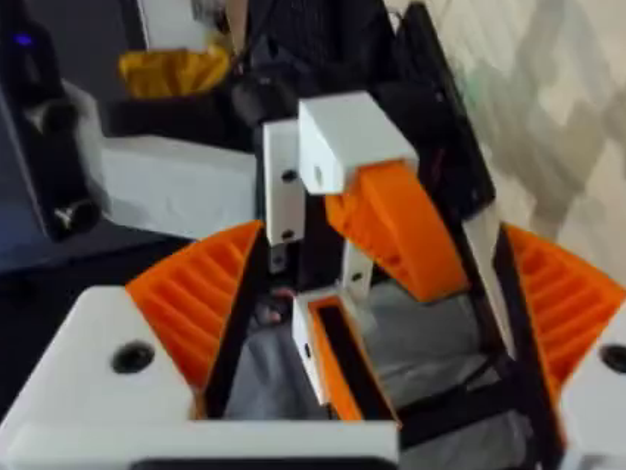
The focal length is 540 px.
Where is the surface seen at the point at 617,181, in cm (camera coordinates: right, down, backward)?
(17.4, -3.0, -29.2)

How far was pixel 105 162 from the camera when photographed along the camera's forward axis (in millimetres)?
292

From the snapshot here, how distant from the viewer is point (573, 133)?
12.51 inches

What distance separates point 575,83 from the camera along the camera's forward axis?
0.307m

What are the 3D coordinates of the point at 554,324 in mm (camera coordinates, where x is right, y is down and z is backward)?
(54, 20, -117)

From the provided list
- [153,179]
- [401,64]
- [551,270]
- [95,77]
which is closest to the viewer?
[551,270]

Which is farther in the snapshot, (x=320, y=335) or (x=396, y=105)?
(x=396, y=105)

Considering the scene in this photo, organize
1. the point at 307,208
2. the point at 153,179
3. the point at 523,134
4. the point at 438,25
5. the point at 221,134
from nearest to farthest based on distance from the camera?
the point at 307,208 → the point at 153,179 → the point at 221,134 → the point at 523,134 → the point at 438,25

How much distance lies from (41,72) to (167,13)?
1.987 m

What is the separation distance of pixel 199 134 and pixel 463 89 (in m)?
0.224

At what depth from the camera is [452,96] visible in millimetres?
433

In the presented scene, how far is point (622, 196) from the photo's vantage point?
29.1 centimetres

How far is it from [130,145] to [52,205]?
51mm

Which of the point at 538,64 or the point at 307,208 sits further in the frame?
the point at 538,64

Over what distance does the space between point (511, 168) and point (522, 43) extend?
0.298ft

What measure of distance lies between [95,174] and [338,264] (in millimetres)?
138

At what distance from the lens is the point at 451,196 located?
0.467 meters

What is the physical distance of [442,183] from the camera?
477mm

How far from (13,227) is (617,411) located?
85.59 inches

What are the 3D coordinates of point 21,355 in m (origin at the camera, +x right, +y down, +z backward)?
(-0.829, 0.345, -1.648)

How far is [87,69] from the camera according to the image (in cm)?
198.8

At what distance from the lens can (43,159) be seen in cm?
28.5
